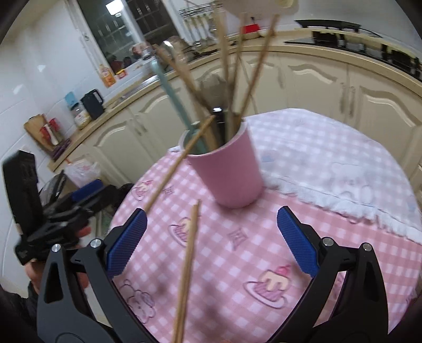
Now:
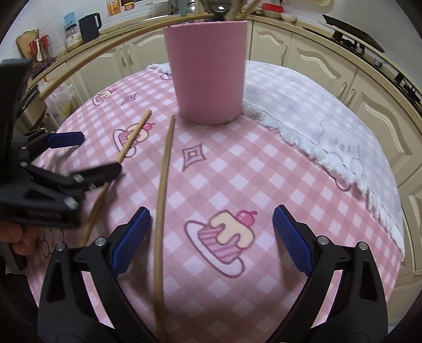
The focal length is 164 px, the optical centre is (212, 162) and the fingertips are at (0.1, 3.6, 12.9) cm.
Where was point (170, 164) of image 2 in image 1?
[223, 248]
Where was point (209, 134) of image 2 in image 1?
[244, 216]
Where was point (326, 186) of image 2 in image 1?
[340, 227]
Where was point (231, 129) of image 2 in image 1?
[259, 206]
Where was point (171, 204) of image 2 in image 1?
[232, 275]
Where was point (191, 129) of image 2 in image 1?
[229, 215]
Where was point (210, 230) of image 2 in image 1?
[261, 285]
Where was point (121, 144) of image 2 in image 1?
[180, 238]
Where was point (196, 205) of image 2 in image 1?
[249, 272]
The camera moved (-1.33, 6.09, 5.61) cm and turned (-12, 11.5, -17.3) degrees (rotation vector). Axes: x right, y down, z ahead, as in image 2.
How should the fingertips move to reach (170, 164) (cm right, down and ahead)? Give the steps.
Match in image 1: (223, 248)
Lens distortion: too large to triangulate
Estimated depth ≈ 14.8 cm
Right of the camera = (x - centre x) × depth / focal length = (170 - 212) × 14.8 / 164 = -3.8 cm
Down from the camera = (y - centre y) × depth / focal length = (164 - 162) × 14.8 / 164 = 0.2 cm
Offset = (right, down, depth) - fingertips = (-3.8, 0.2, 14.8) - (0.1, 3.6, 12.9) = (-3.9, -3.4, 1.9) cm
Is that point where the fingertips would close? no
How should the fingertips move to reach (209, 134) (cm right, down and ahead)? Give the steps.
Match in image 1: (244, 216)
Lens distortion: too large to triangulate
Estimated depth ≈ 16.9 cm
Right of the camera = (x - centre x) × depth / focal length = (209 - 212) × 16.9 / 164 = -0.3 cm
Down from the camera = (y - centre y) × depth / focal length = (134 - 162) × 16.9 / 164 = -2.9 cm
Offset = (right, down, depth) - fingertips = (-0.3, -2.9, 16.9) - (0.1, 3.6, 12.9) = (-0.4, -6.5, 4.0) cm
Is that point where the fingertips would close? no
